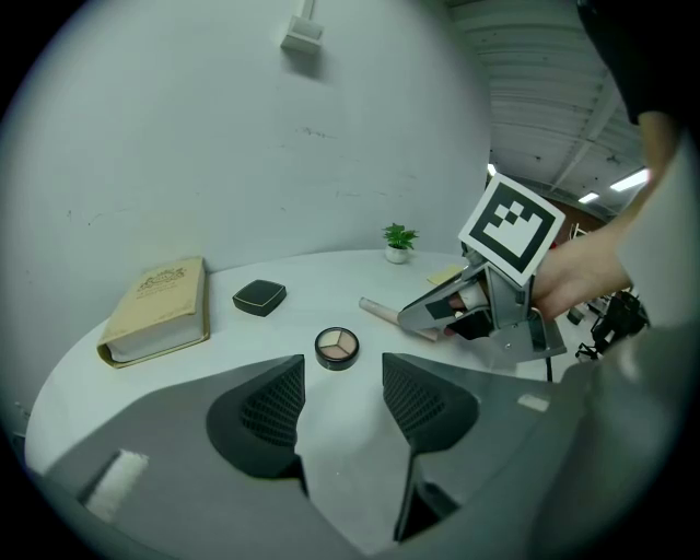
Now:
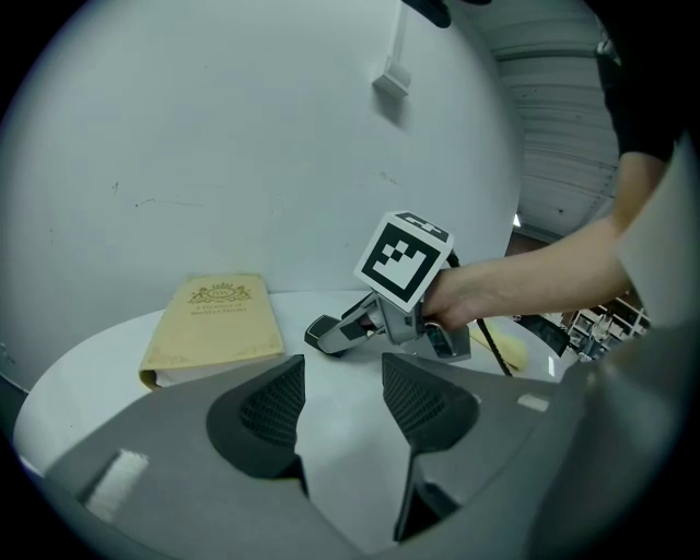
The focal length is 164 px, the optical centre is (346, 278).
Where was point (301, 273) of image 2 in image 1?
[240, 248]
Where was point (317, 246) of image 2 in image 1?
[250, 217]
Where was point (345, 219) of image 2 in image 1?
[273, 184]
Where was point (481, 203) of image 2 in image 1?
[442, 152]
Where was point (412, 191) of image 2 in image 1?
[349, 144]
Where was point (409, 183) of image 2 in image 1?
[343, 136]
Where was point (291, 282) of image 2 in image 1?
[233, 258]
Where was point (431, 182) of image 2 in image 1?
[371, 132]
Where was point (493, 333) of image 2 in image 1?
hidden
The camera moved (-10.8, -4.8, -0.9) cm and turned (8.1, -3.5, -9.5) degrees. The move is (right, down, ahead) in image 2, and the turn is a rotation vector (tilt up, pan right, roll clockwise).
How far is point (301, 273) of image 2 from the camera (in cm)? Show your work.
Same point in image 1: (240, 248)
Lens distortion: too large to triangulate
Estimated depth ≈ 37.4 cm
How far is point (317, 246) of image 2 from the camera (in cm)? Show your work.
Same point in image 1: (250, 217)
Lens distortion: too large to triangulate
Estimated depth ≈ 36.8 cm
